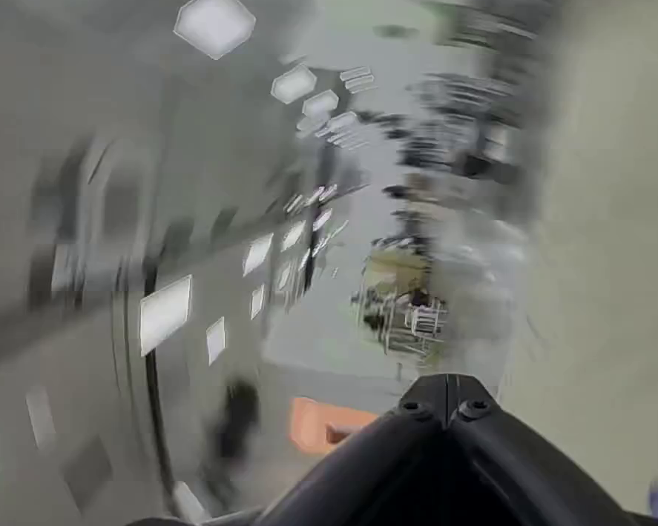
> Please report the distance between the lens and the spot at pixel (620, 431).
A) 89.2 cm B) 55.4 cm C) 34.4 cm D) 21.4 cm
B) 55.4 cm
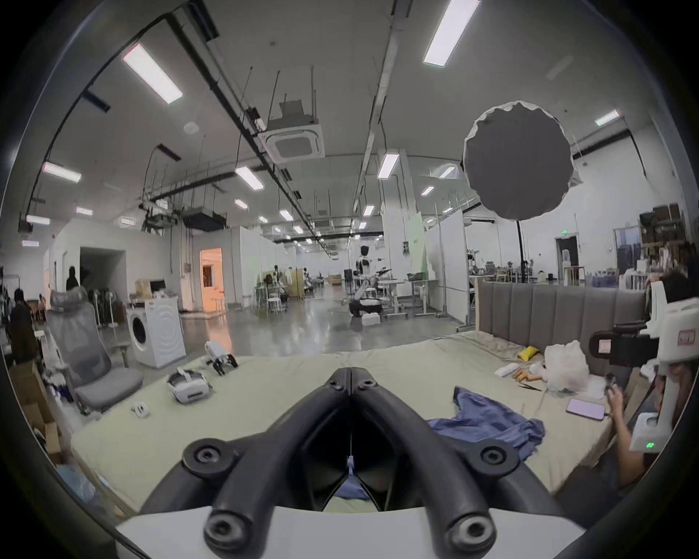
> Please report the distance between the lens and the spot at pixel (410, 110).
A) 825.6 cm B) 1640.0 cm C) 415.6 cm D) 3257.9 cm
C) 415.6 cm
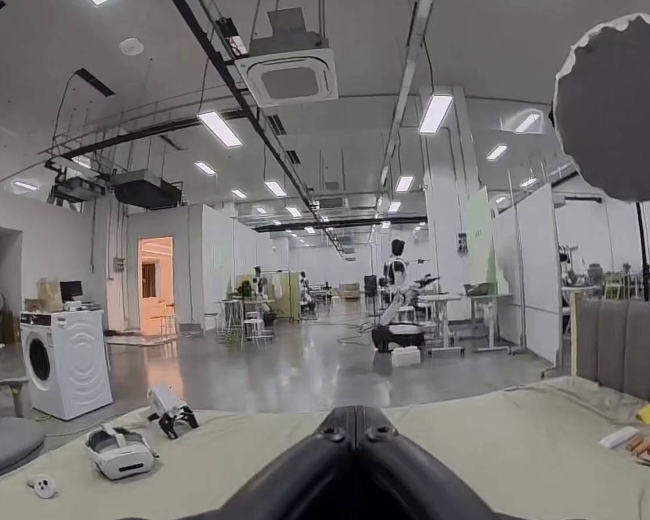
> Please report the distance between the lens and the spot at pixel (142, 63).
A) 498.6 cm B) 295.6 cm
A) 498.6 cm
